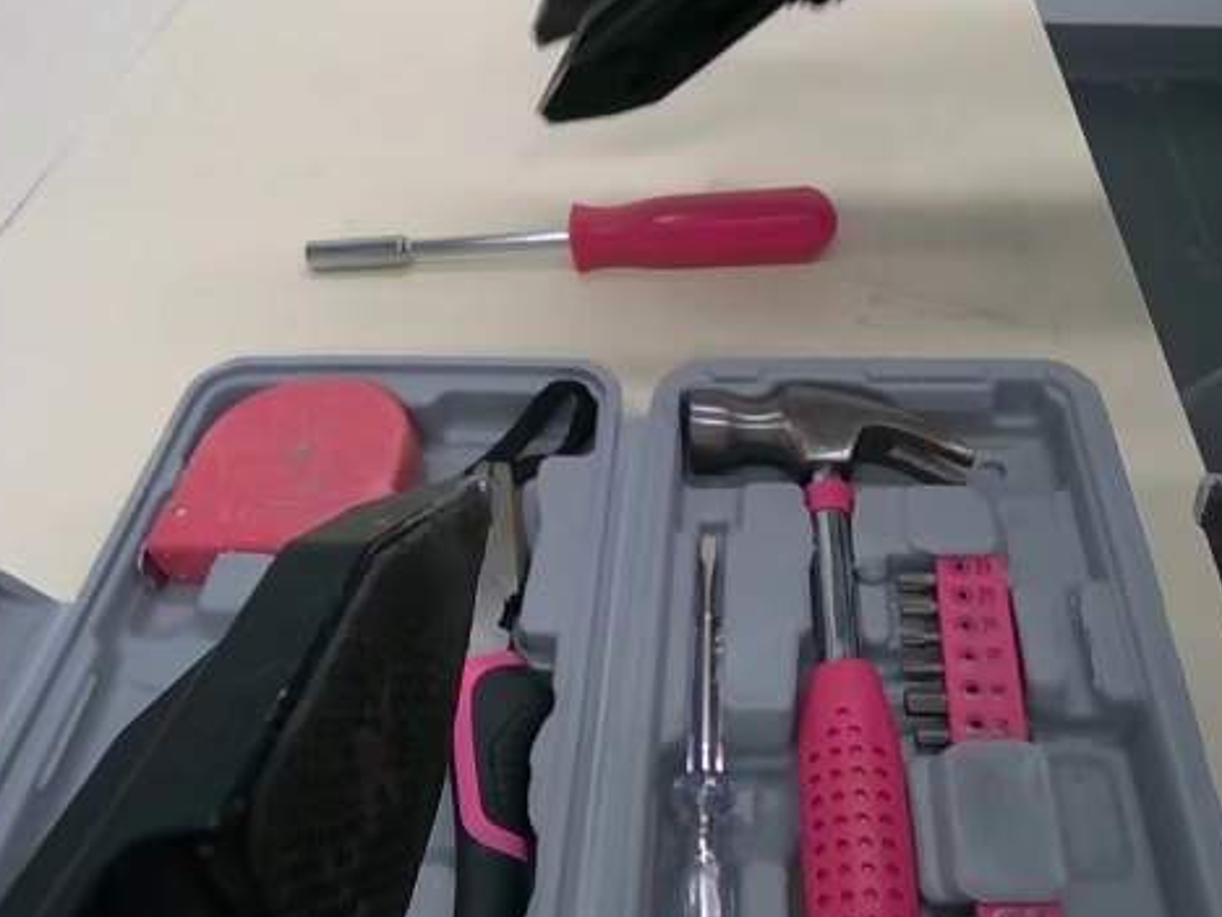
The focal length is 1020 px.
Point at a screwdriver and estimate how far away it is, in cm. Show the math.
Position in the image: (742, 225)
Opposite edges: (306, 257), (835, 222)
Size in the image = √((835 − 306)² + (257 − 222)²) = 530 px
Real size ≈ 17.3 cm
Distance from the camera = focal length × real size / size in the image = 1020 × 17.3 / 530 = 33.3 cm
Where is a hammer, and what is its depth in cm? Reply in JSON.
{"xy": [805, 432], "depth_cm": 26.2}
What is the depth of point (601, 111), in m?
0.278
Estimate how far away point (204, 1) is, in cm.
46.1
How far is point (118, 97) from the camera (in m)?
0.406
